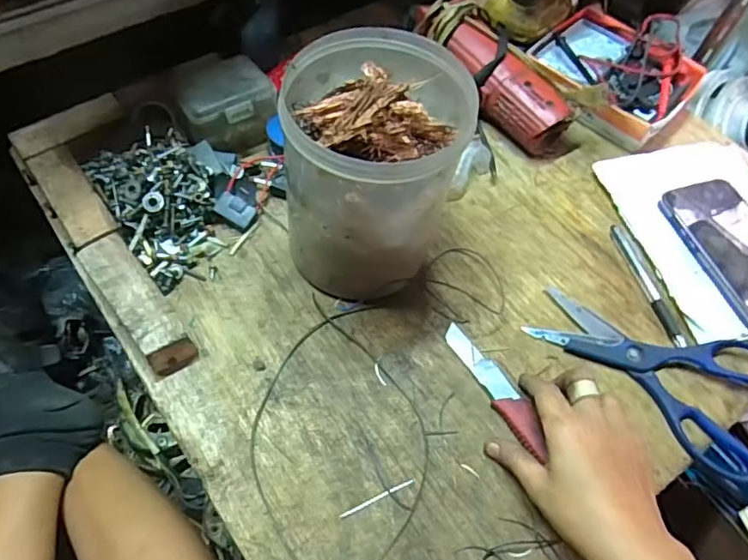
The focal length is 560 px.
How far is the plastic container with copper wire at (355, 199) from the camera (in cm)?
46.2
